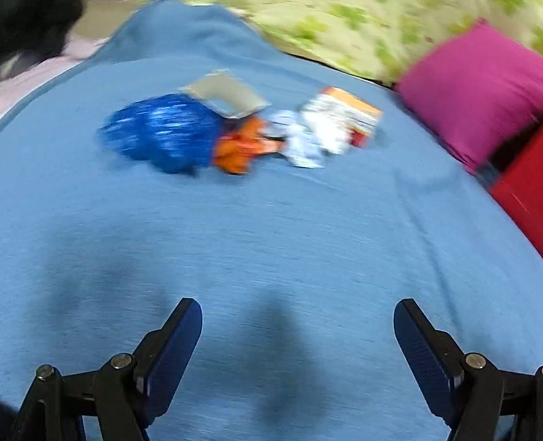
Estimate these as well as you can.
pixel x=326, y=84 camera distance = 52.8 cm
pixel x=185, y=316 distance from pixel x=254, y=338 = 8.0 cm
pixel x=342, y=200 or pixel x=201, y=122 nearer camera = pixel x=201, y=122
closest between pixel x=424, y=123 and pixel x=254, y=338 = pixel x=254, y=338
